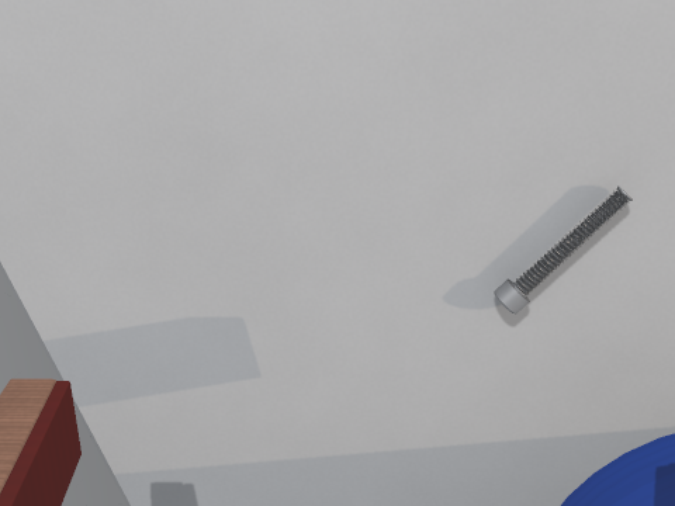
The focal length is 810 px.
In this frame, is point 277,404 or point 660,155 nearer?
point 660,155

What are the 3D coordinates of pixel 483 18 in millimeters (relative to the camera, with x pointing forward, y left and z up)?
(148, -26, 43)

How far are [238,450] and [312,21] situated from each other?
0.093 metres

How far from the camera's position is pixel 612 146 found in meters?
0.155

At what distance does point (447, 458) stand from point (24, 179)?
10.7 centimetres

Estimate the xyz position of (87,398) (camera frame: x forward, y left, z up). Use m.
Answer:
(0.177, 0.055, -0.032)

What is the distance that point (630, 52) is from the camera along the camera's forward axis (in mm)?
149

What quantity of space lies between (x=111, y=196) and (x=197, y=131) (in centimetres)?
2.3

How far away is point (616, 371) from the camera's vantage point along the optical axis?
0.557 feet

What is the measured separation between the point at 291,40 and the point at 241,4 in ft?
0.037

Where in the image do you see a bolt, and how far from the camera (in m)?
(557, 255), 0.158 m

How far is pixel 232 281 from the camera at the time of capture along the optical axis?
167 millimetres

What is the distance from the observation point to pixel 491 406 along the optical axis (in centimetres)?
17.4

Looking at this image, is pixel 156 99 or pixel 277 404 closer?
pixel 156 99

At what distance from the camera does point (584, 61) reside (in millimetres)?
150

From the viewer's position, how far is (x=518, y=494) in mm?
180

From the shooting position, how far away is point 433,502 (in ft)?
0.596
